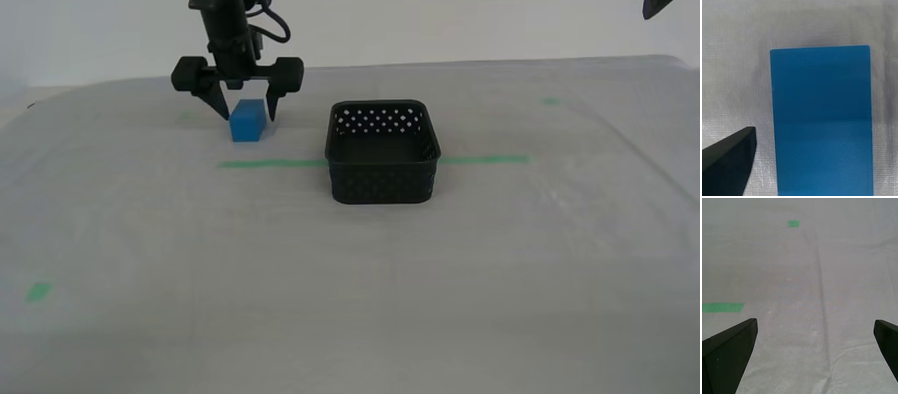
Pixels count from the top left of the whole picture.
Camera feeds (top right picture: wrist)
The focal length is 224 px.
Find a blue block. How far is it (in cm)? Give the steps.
Location: (822, 137)
Endpoints: (775, 142), (872, 139)
Apparent span = sqrt((872 - 775)^2 + (142 - 139)^2) = 97 px
Physical span ≈ 3.8 cm
Distance = focal length * physical span / apparent span = 224 * 3.8 / 97 = 8.8 cm
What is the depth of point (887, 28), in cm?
11.8
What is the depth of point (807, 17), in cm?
11.9
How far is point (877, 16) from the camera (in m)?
0.118
